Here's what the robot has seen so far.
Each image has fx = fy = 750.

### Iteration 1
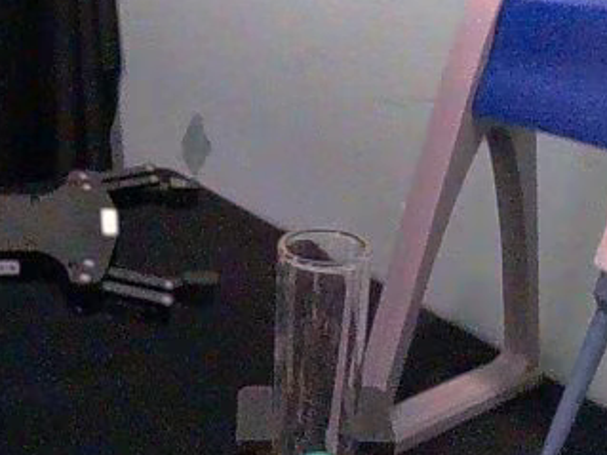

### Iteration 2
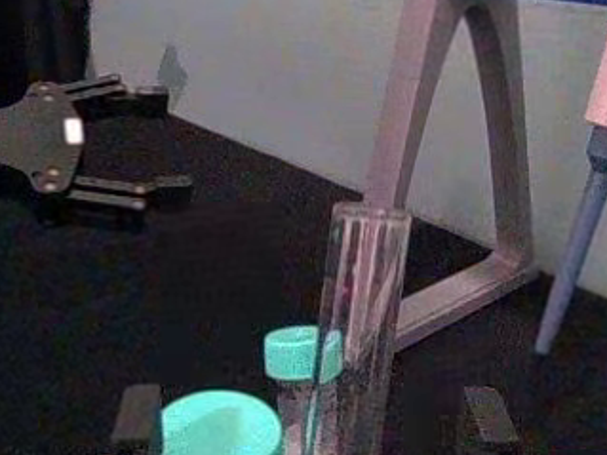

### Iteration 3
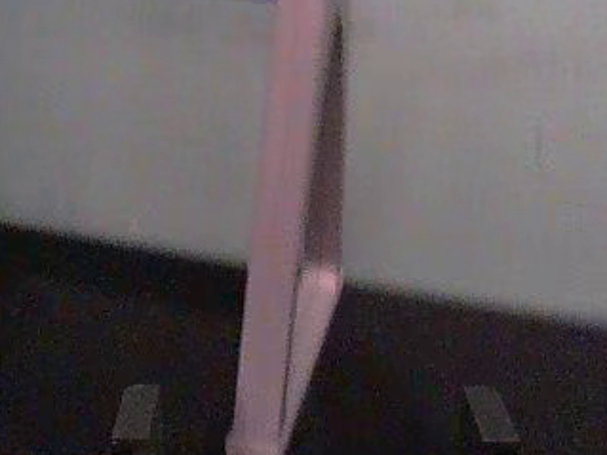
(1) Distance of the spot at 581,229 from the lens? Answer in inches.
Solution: 18 inches.
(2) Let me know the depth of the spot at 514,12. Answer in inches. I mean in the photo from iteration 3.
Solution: 16 inches.
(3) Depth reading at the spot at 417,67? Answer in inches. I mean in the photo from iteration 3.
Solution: 17 inches.
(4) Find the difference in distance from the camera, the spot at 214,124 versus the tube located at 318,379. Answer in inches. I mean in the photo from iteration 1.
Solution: 28 inches.
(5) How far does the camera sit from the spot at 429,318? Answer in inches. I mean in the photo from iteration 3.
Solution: 18 inches.
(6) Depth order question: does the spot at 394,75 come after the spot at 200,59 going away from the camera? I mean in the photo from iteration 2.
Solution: No.
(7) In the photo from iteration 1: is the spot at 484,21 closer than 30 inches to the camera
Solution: Yes.
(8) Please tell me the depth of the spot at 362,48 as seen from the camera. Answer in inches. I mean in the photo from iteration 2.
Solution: 24 inches.
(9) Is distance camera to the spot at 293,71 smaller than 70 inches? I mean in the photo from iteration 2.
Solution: Yes.
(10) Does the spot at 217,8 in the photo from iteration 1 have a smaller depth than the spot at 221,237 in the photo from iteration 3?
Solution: No.
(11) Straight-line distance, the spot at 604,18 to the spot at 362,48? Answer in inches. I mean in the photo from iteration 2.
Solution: 8 inches.
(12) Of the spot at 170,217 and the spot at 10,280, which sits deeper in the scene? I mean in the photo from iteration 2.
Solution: The spot at 170,217.
